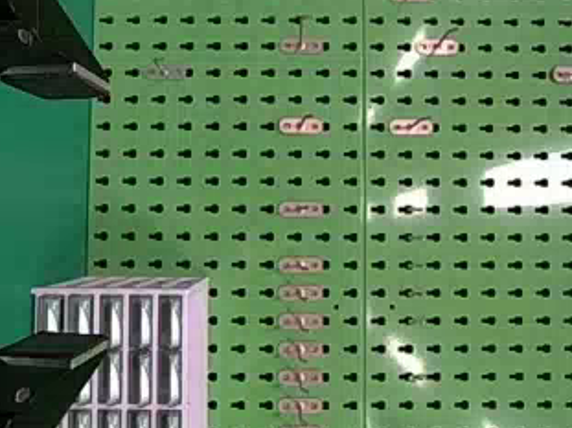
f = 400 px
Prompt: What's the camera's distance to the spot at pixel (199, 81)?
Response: 72.7 centimeters.

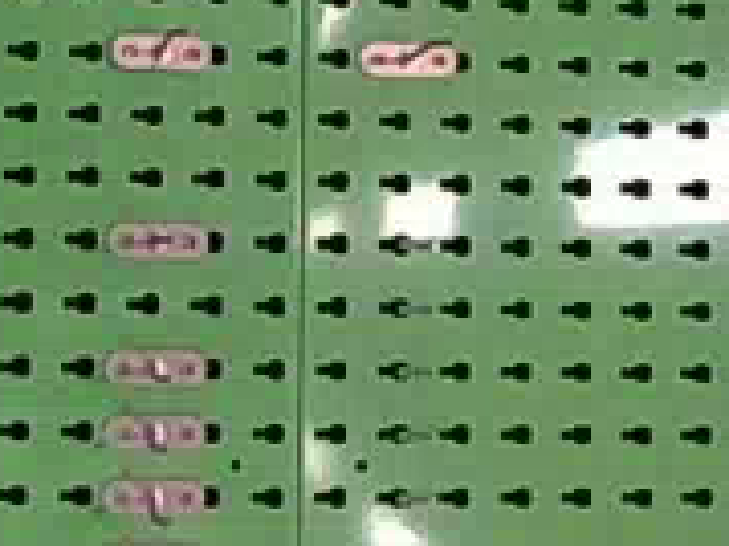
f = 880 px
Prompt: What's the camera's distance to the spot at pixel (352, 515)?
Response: 72.3 centimeters.

